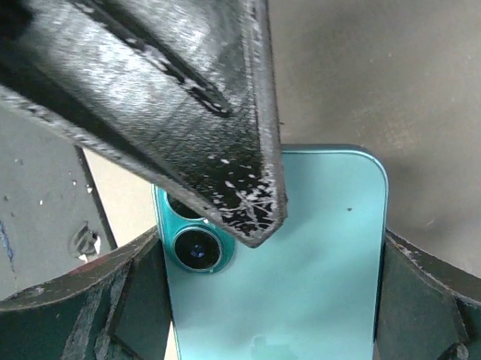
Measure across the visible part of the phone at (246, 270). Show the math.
True span: about 5.4 cm
Edge pixels: (167, 270), (381, 270)
Span in pixels = 381 - 167 = 214 px
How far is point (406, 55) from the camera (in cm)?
15.3
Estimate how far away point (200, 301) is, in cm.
9.5
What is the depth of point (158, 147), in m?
0.078
